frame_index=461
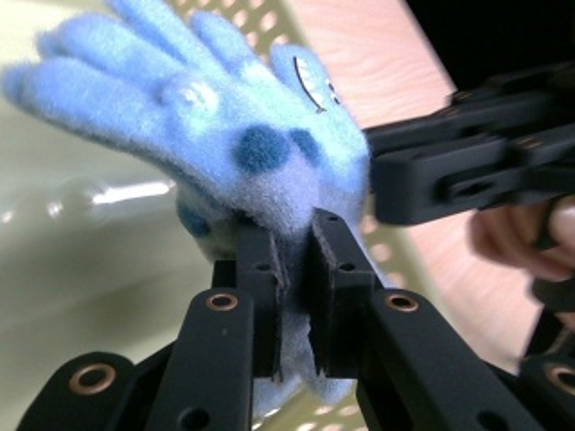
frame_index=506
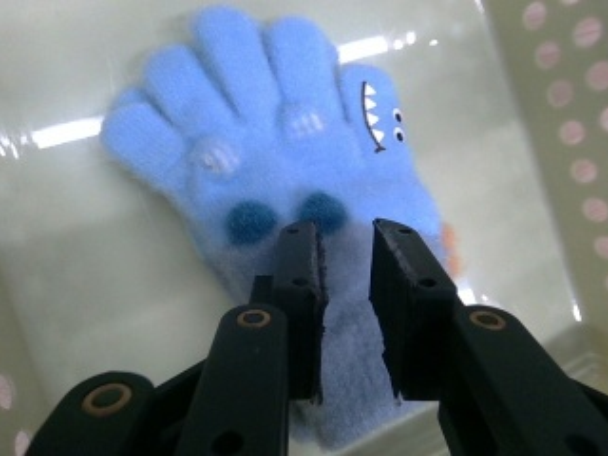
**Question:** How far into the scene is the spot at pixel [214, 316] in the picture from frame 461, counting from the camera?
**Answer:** 0.062 m.

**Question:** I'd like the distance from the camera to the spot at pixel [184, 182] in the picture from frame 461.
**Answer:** 0.091 m.

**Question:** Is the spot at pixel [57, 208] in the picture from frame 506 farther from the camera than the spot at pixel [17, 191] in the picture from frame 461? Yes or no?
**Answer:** No.

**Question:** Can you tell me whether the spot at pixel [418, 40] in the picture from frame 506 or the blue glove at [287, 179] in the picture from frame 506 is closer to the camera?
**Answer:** The blue glove at [287, 179] in the picture from frame 506.

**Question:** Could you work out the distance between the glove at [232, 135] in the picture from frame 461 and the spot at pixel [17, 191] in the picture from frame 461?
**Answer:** 0.122 m.

